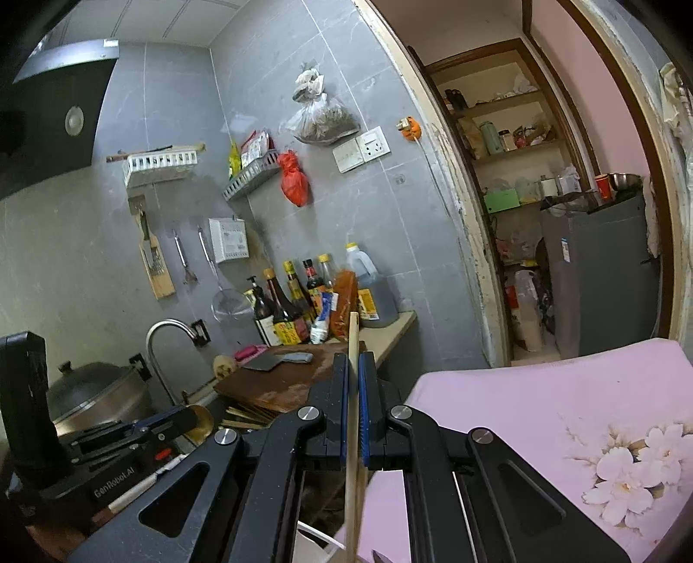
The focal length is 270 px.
(1) For this image, determine the depth of the spot at pixel column 460, row 118. (in cm)
Solution: Around 149.9 cm
(2) Looking at this photo, is the spot at pixel column 174, row 263 or the spot at pixel column 302, row 267 farther from where the picture was taken?
Solution: The spot at pixel column 302, row 267
(3) Work out how far the spot at pixel column 523, row 273 is from the camera's viewpoint. (in cm)
Solution: Around 139.7 cm
(4) Say the depth of the spot at pixel column 141, row 306. (in cm)
Solution: Around 61.9 cm
